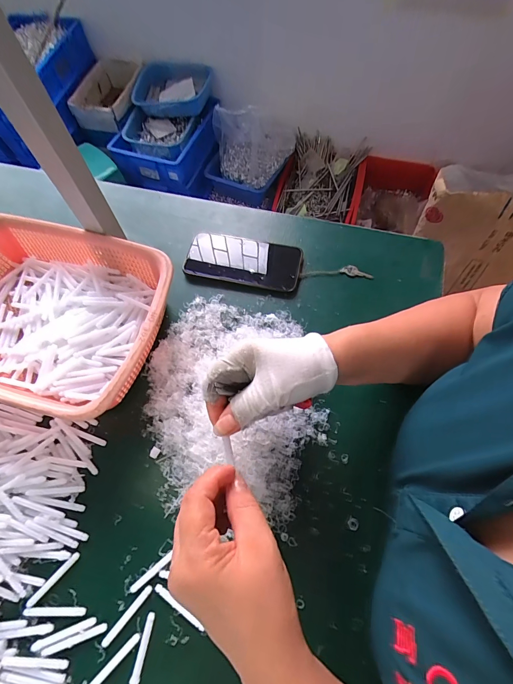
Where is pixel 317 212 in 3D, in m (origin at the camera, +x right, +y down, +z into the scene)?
(0.235, -0.502, 1.288)

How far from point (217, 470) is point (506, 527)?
180 millimetres

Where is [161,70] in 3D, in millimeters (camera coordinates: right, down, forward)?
(-320, -911, 1111)

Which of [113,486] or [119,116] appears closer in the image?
[113,486]

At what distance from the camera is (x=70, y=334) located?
40.9 centimetres

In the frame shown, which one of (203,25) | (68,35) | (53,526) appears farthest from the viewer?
(68,35)

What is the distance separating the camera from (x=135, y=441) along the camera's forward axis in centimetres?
38.5

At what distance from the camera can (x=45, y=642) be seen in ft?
1.02

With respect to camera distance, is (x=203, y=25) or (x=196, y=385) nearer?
(x=196, y=385)

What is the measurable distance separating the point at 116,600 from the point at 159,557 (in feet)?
0.18

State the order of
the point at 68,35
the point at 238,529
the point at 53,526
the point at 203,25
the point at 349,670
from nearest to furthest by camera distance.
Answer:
the point at 238,529, the point at 349,670, the point at 53,526, the point at 203,25, the point at 68,35

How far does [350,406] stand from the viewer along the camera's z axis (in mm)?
384

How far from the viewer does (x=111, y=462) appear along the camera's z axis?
0.38 m

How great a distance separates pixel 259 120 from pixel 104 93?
1.947 feet

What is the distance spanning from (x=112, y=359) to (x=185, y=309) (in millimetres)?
112

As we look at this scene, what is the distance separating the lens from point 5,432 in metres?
0.38

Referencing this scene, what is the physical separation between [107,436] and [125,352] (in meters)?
0.10

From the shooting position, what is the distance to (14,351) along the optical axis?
420 mm

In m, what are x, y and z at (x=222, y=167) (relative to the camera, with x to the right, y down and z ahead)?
(-0.130, -0.677, 1.286)

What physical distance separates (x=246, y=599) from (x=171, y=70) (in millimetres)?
1425

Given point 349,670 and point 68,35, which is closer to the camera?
point 349,670

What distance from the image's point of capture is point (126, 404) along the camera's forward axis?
402mm

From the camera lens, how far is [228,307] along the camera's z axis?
44.1 cm
